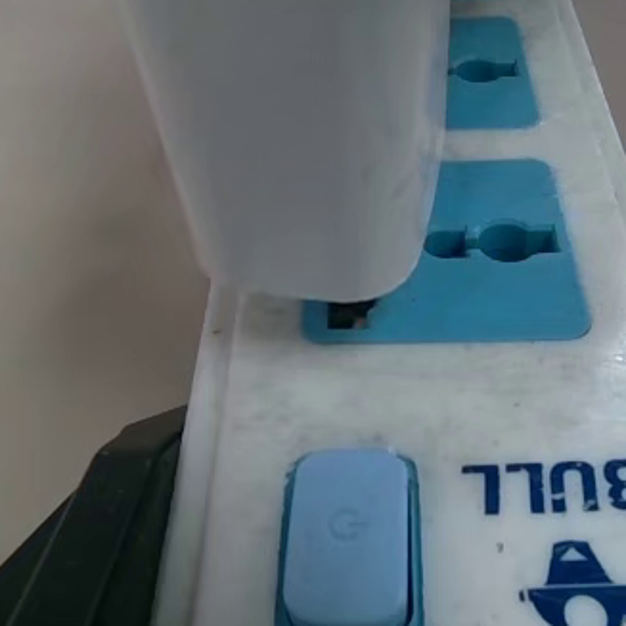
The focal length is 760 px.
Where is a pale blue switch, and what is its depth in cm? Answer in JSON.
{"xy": [347, 521], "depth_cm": 6.7}
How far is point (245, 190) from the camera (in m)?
0.06
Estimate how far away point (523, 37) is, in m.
0.12
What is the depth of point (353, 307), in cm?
8.5
